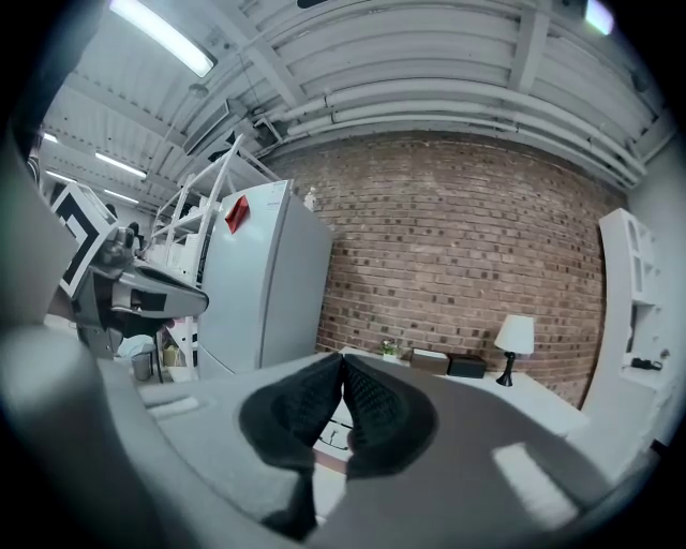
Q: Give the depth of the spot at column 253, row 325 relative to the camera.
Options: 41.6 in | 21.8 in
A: 21.8 in
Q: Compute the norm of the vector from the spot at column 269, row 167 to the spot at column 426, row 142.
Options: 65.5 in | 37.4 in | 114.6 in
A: 65.5 in
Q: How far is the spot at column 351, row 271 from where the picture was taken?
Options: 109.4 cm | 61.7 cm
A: 109.4 cm
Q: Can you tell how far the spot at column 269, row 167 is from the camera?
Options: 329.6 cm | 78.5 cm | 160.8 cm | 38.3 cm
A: 160.8 cm
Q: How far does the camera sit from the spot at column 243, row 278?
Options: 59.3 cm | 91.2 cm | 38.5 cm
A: 59.3 cm
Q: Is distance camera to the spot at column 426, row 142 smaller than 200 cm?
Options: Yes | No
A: Yes
